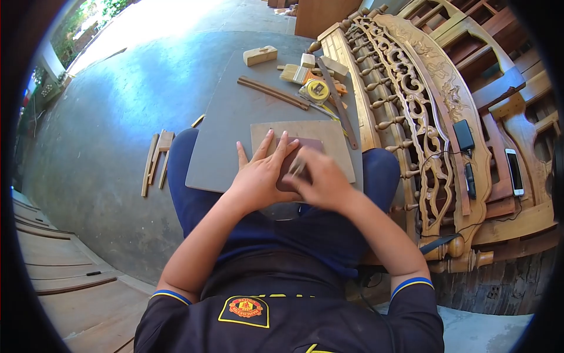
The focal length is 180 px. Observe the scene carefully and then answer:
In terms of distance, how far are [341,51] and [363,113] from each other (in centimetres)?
50.0

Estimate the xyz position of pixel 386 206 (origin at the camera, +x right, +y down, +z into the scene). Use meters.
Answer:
(0.245, 0.067, 0.411)

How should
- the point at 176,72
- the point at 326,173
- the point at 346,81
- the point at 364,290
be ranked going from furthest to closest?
the point at 176,72 → the point at 364,290 → the point at 346,81 → the point at 326,173

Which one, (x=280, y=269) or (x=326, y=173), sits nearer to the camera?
(x=326, y=173)

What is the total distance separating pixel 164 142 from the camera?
75.8cm

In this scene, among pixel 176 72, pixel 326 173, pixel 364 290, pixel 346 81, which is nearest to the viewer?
pixel 326 173

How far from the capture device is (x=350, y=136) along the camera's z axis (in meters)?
0.433

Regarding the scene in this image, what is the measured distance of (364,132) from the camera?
2.196ft

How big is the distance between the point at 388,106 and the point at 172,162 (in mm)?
855

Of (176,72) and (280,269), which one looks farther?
(176,72)

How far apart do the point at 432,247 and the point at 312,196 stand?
43.1cm

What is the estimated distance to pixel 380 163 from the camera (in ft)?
1.422

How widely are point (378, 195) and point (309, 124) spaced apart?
0.241 meters

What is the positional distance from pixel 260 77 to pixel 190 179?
12.66 inches

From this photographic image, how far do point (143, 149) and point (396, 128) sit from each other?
1.274m

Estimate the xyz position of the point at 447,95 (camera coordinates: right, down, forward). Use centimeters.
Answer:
(57.5, -30.9, 41.2)

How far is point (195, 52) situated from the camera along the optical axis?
1.005m

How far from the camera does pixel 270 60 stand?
464mm

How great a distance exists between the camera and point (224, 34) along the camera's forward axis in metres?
1.099

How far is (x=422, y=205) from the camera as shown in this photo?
0.456 metres

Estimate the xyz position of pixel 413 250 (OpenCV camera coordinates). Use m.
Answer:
(0.243, 0.138, 0.275)

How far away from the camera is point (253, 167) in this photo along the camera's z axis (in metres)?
0.314
